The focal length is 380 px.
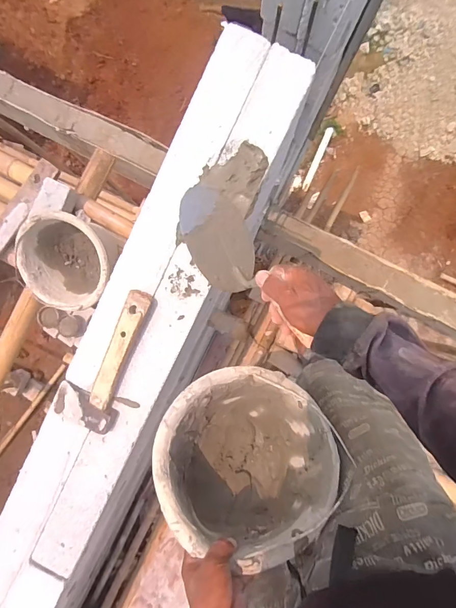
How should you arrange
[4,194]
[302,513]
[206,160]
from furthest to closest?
[4,194]
[206,160]
[302,513]

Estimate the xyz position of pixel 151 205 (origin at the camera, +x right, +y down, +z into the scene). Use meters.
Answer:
(-0.118, -0.150, 0.580)

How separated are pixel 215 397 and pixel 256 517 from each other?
0.198 m

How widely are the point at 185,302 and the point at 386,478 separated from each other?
0.369m

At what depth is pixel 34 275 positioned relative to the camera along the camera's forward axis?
995 mm

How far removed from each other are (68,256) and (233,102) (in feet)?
2.263

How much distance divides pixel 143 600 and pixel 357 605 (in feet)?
4.104

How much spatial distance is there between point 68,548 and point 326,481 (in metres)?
0.447

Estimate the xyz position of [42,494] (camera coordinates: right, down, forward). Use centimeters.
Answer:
(-30.8, 31.5, 62.7)

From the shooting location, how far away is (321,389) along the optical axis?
0.652 metres

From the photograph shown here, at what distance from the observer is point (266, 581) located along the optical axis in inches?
23.29

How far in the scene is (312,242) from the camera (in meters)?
1.764

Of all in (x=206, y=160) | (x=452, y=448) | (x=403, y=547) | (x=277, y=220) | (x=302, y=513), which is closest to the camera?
(x=452, y=448)

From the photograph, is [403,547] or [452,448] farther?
[403,547]

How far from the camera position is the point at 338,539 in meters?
0.443

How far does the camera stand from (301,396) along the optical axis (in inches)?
22.43

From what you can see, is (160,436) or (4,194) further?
(4,194)

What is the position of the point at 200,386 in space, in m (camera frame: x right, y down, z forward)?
(-0.040, 0.121, 0.558)

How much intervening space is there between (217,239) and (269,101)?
240 millimetres

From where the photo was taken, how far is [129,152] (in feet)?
5.782

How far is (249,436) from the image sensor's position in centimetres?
67.0

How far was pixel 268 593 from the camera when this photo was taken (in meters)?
0.565
